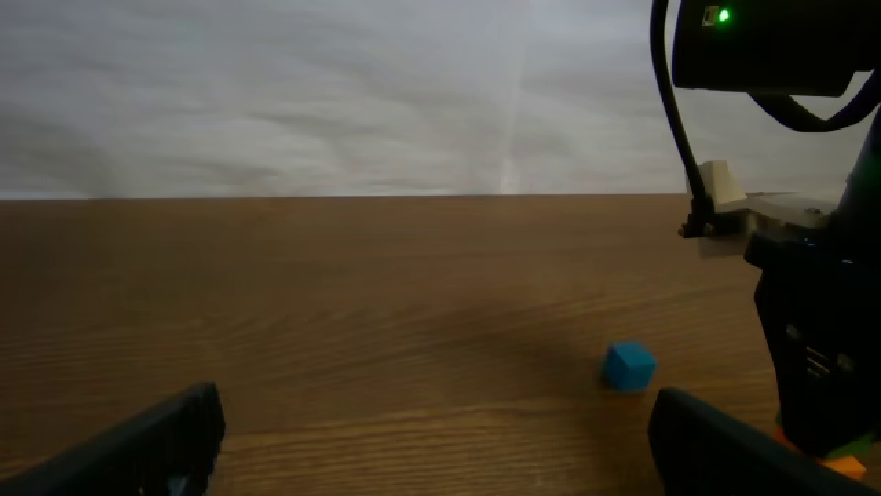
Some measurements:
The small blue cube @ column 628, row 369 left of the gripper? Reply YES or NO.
NO
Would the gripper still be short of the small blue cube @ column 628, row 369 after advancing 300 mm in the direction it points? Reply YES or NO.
NO
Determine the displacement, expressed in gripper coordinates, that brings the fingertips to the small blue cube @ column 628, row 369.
145 mm right, 159 mm down, 197 mm forward
